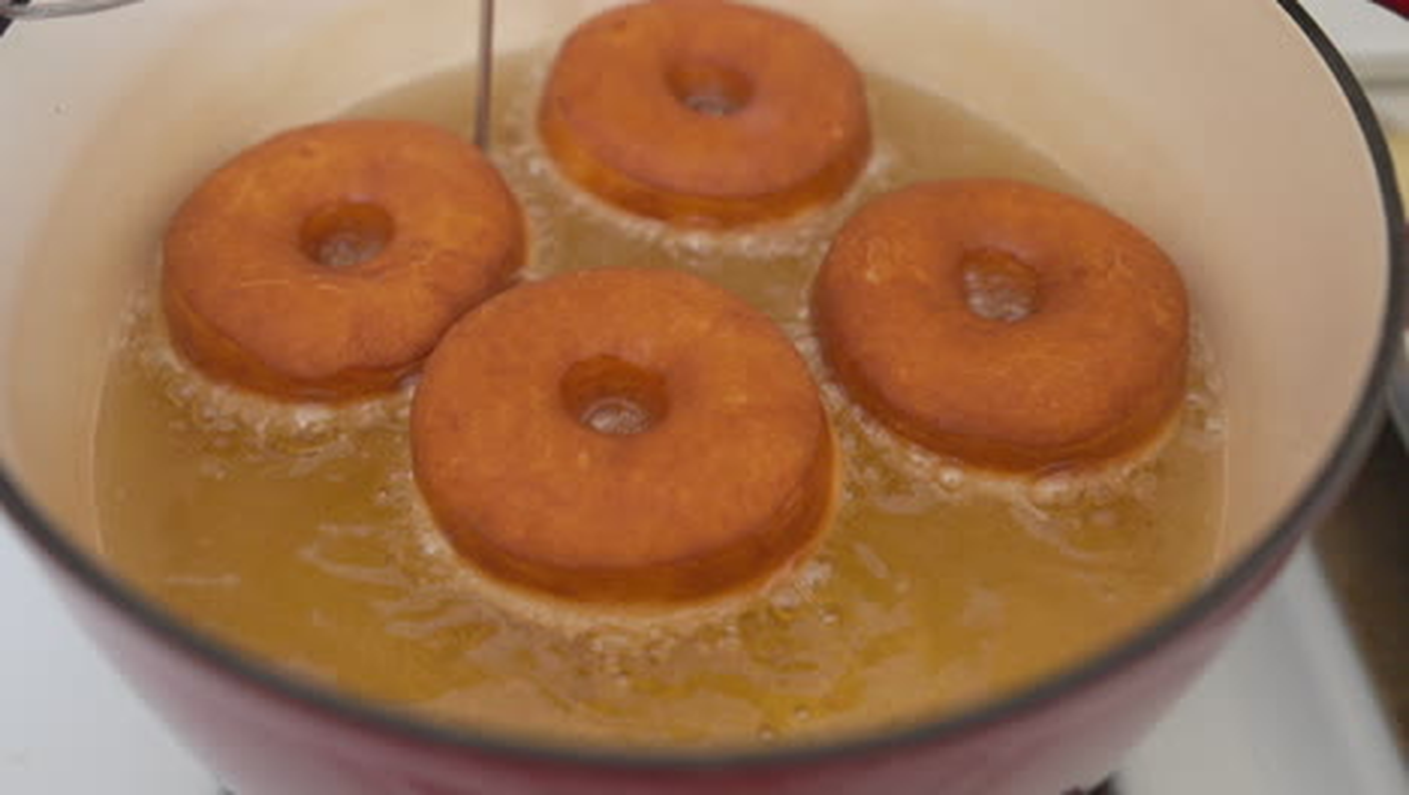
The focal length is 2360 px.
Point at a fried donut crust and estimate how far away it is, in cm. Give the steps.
Position in the image: (645, 480)
Edge pixels: (413, 420), (835, 465)
Span in pixels = sqrt((835 - 413)^2 + (465 - 420)^2) = 424 px
Real span ≈ 8.9 cm
Distance = focal length * real span / span in pixels = 2360 * 8.9 / 424 = 49.5 cm
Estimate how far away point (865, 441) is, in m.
0.529
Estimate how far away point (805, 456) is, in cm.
49.5
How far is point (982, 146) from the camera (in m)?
0.612
